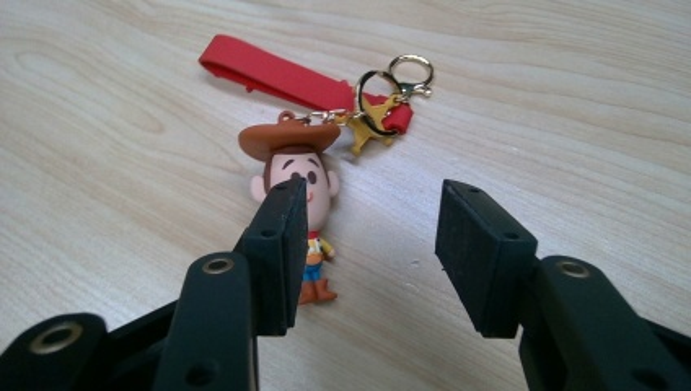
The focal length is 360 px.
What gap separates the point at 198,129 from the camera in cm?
17.1

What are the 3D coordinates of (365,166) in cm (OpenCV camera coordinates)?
(0.9, -1.3, 16.1)

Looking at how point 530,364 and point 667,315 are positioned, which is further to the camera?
point 667,315

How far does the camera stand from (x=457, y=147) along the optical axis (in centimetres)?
16.3

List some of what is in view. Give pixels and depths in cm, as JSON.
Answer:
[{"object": "gold star charm", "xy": [370, 123], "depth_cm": 15.3}, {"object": "red strap", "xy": [277, 74], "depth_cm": 16.8}, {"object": "cowboy figure keychain", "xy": [318, 206], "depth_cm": 12.4}]

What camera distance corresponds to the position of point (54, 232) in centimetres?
15.2

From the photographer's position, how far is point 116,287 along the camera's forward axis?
0.467 ft

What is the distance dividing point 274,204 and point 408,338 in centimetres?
7.9

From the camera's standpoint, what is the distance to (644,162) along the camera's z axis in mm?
158

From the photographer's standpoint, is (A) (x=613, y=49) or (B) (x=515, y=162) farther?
(A) (x=613, y=49)

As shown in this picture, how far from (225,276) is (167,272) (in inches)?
3.71

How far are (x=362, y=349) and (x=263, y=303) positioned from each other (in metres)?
0.069

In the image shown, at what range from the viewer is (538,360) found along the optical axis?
0.219 feet

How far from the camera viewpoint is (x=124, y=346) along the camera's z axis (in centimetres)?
6.3

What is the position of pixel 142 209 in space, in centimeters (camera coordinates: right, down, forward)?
(-8.9, 0.6, 15.5)

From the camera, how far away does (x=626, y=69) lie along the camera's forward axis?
0.586 feet

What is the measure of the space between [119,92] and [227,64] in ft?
0.203

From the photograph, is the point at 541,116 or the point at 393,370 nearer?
the point at 393,370
